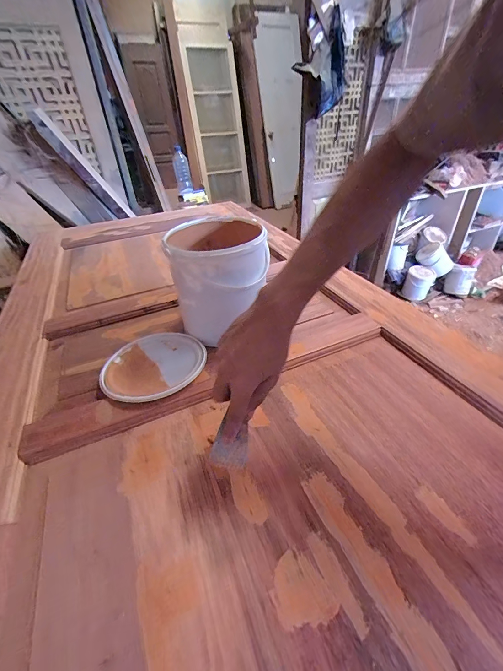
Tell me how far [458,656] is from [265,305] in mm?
334

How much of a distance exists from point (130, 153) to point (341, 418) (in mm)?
2761

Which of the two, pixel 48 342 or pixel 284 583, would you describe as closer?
pixel 284 583

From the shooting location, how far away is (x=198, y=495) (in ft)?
1.162

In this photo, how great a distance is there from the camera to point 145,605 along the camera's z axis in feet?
0.914

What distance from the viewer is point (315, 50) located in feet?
5.838

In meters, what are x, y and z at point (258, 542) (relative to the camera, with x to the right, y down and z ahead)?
(0.007, 0.215, 0.313)

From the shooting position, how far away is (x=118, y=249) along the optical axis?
1.011 metres

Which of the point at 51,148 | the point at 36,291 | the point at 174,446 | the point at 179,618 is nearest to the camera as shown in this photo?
the point at 179,618

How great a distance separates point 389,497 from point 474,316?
2332mm

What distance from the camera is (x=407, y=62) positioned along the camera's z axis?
2.058 m

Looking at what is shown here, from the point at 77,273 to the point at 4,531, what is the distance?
0.697m

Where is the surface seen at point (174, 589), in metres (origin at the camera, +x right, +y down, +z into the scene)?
(-0.073, 0.242, 0.287)

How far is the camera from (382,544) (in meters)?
0.304

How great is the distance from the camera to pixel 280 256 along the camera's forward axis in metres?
0.873

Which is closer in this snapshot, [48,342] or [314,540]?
[314,540]

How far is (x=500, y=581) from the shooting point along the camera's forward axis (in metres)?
0.275

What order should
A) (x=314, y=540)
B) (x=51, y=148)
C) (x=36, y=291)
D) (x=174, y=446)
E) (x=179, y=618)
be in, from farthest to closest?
(x=51, y=148) → (x=36, y=291) → (x=174, y=446) → (x=314, y=540) → (x=179, y=618)

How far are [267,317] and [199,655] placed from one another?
30.0 centimetres

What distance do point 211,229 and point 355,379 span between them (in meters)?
0.393

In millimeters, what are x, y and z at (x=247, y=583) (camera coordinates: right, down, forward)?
(-4, 237, 288)

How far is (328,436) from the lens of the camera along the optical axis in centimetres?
40.3

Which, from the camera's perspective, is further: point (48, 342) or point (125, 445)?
point (48, 342)
